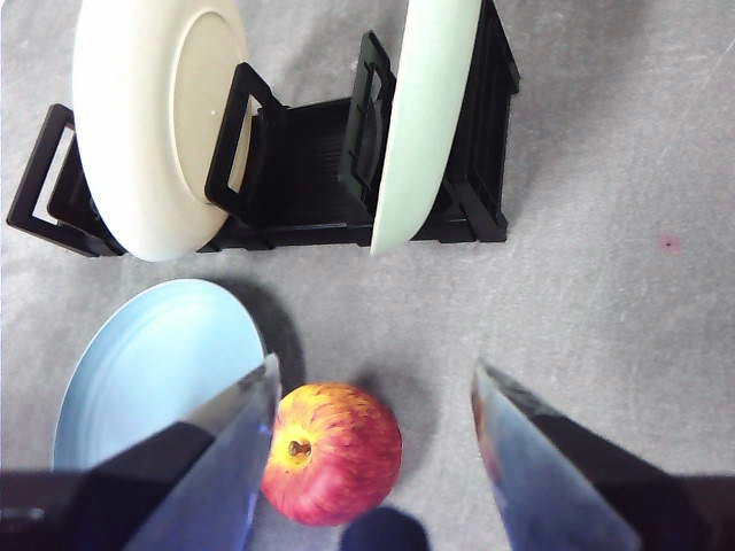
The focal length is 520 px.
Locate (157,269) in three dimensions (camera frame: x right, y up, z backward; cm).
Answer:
(-18.6, 0.4, -44.1)

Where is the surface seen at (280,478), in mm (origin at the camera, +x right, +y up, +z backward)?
(-47, -100, -255)

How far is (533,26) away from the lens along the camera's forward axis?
34.9 cm

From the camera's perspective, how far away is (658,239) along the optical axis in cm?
27.1

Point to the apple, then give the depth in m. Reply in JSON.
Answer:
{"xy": [334, 454], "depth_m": 0.244}

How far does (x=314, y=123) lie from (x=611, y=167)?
0.711 ft

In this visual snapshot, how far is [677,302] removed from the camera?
0.846 feet

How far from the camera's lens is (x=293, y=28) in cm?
46.4

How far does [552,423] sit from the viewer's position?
97 millimetres

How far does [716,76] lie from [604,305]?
0.142 meters

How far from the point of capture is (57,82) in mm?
636

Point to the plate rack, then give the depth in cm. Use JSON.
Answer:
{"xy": [300, 173], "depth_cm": 39.6}

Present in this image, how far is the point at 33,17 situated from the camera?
73.7cm

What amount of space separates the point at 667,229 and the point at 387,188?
0.163m

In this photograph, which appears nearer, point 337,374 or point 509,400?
point 509,400

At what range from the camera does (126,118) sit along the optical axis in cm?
24.9

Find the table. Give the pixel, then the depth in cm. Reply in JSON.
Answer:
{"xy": [619, 208], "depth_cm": 28.5}

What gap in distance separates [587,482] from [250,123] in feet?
1.228

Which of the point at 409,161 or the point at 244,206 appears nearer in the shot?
the point at 409,161

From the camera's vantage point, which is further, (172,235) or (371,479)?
(172,235)
